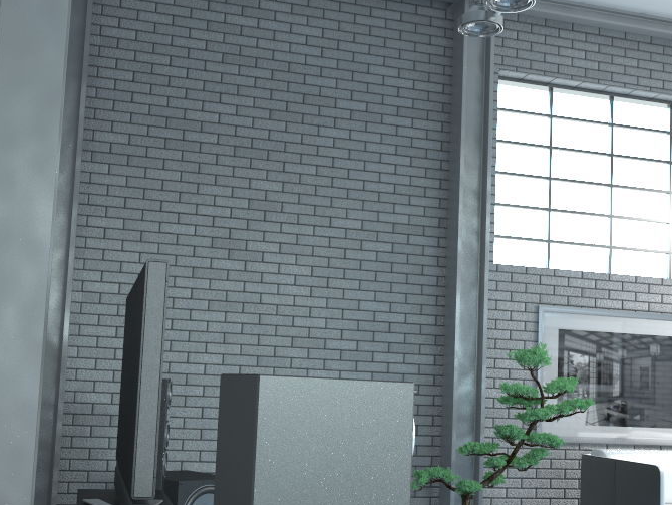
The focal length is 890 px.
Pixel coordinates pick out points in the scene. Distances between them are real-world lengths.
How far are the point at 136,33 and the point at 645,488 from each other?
441cm

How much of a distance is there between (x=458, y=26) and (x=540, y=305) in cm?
237

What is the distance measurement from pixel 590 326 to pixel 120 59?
12.9 feet

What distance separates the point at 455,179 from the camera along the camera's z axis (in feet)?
20.9

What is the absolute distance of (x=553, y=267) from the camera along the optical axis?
22.8ft

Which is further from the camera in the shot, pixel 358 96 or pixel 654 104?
pixel 654 104

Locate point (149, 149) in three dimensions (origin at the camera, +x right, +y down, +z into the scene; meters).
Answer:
(-1.25, -0.69, 6.03)

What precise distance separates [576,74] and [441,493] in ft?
11.1

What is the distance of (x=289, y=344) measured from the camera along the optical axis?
6106 mm

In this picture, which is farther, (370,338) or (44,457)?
(370,338)

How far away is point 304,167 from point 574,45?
2429mm

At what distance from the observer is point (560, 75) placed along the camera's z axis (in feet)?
22.9

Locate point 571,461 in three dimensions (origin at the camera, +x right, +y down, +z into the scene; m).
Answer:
(1.76, 1.56, 6.57)

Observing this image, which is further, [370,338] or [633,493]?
[370,338]

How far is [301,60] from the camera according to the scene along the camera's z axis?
21.0 ft

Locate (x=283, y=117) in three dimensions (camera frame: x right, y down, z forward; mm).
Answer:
(-371, -943, 6317)

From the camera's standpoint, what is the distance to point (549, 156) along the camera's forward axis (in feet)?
23.2

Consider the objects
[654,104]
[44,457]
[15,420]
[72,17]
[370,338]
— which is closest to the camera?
[15,420]

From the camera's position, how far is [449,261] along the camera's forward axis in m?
6.34

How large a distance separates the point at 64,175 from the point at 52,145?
2956 mm

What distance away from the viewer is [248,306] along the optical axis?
239 inches

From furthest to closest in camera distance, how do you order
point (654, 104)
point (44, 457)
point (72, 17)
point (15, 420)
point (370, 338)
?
point (654, 104) → point (370, 338) → point (72, 17) → point (44, 457) → point (15, 420)

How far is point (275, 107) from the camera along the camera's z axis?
6.31 meters
